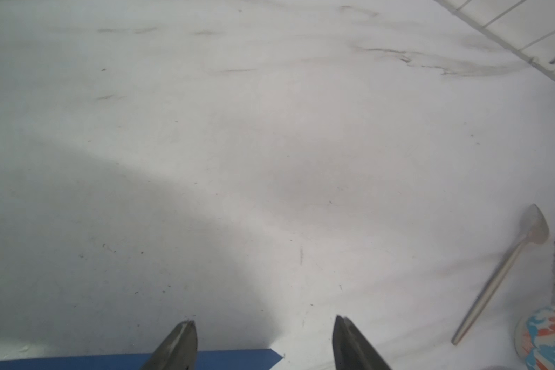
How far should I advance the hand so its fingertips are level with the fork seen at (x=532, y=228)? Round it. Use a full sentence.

Looking down the gripper's axis, the fingertips are behind the fork seen at (x=532, y=228) by 21 centimeters.

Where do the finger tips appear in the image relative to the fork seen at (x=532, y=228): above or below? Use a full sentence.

In the image, the finger tips are below the fork seen at (x=532, y=228).

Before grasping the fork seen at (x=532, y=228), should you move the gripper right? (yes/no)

Yes.

